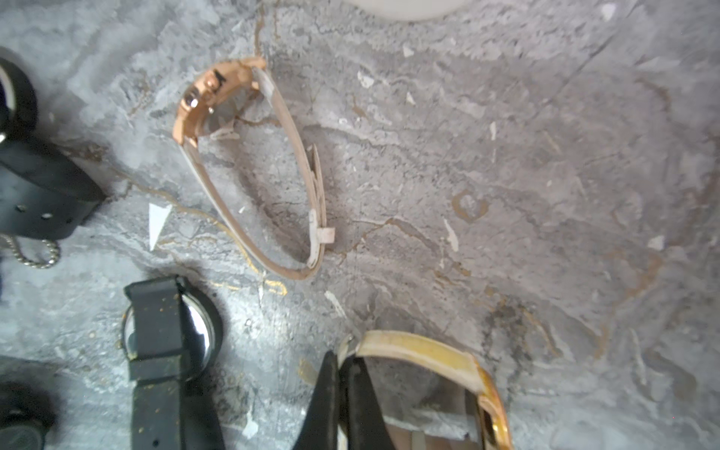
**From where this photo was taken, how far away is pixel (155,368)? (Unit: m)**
About 0.095m from the camera.

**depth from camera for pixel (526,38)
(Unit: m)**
0.099m, roughly.

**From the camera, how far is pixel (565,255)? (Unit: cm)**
I'd say 10.3cm.

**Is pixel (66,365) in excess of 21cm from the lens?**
Nope.

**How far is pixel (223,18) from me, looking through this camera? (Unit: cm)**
Approximately 10.4cm.

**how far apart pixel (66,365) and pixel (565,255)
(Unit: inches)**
Best guess: 8.9in.

